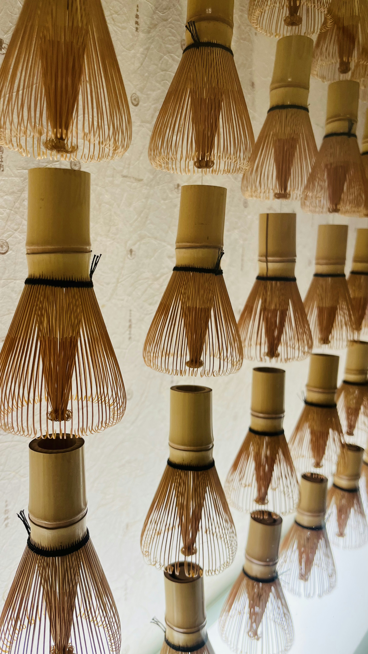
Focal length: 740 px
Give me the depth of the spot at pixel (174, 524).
The spot at pixel (174, 524) sits about 0.422 m away.
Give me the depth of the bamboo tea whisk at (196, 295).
The bamboo tea whisk at (196, 295) sits about 0.396 m away.
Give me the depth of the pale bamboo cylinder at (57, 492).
The pale bamboo cylinder at (57, 492) sits about 0.351 m away.
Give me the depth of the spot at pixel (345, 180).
The spot at pixel (345, 180) sits about 0.502 m away.
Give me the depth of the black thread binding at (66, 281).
The black thread binding at (66, 281) sits about 0.326 m away.
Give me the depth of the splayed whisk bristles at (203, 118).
The splayed whisk bristles at (203, 118) sits about 0.385 m away.
